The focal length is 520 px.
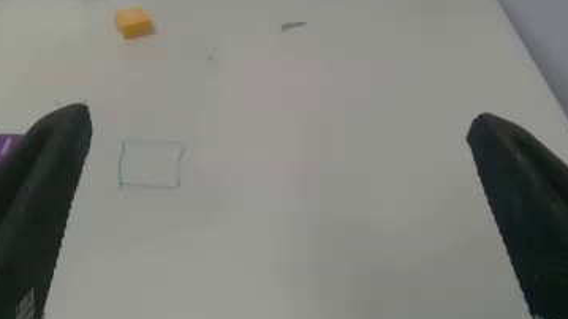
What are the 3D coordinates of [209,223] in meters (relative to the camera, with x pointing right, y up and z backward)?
(-0.054, -0.046, -0.368)

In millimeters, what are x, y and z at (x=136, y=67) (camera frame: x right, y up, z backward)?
(-142, 89, -483)

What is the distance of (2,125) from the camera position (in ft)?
1.366

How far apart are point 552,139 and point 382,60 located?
0.166 meters

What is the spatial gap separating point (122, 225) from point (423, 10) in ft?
1.346

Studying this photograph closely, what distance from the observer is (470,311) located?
339 millimetres

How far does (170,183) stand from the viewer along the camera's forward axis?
39.0cm

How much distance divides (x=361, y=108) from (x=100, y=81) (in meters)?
0.241

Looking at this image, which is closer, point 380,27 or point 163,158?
point 163,158

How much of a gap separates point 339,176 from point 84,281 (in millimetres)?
203

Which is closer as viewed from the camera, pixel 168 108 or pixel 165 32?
pixel 168 108

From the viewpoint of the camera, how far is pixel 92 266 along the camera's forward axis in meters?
0.337

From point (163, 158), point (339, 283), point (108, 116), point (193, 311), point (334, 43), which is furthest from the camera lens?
point (334, 43)

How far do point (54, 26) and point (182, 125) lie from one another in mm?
208

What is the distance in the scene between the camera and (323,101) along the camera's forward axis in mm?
468

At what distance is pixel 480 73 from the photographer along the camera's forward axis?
51.0cm

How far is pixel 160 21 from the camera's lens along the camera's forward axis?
53.7 cm

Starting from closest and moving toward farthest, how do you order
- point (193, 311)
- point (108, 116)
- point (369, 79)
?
point (193, 311) → point (108, 116) → point (369, 79)

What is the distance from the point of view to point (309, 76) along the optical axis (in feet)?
1.606

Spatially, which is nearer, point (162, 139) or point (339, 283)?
point (339, 283)

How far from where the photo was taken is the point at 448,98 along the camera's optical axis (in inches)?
18.95

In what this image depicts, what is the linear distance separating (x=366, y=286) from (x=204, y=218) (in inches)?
4.77

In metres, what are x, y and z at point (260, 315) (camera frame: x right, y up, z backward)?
(-0.016, -0.098, -0.325)
